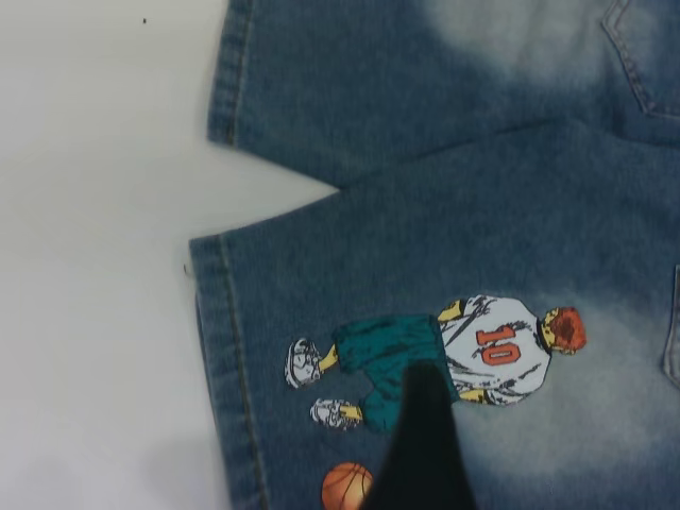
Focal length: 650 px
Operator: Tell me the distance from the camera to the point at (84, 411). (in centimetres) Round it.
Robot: 26
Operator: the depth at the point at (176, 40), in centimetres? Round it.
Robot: 30
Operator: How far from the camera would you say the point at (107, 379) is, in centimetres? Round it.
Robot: 26
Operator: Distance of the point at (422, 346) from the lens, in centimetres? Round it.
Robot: 27
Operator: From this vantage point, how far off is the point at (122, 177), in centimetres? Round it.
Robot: 28
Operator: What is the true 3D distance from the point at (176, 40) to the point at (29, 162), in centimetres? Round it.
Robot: 8
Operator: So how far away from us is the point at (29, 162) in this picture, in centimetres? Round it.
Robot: 28
